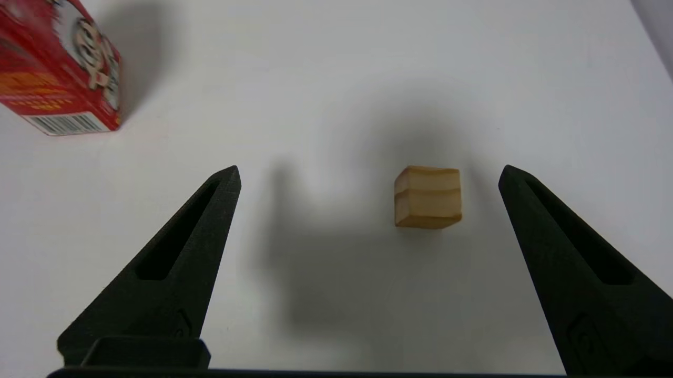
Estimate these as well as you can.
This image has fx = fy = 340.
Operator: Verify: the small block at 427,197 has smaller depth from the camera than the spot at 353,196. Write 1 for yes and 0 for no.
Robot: 1
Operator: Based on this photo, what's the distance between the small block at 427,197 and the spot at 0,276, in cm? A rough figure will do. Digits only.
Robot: 20
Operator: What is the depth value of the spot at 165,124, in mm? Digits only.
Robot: 188
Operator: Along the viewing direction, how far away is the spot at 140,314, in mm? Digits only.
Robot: 68
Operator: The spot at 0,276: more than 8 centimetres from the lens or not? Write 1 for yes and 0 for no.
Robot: 1
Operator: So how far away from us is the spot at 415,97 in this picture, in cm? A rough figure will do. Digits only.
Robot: 22
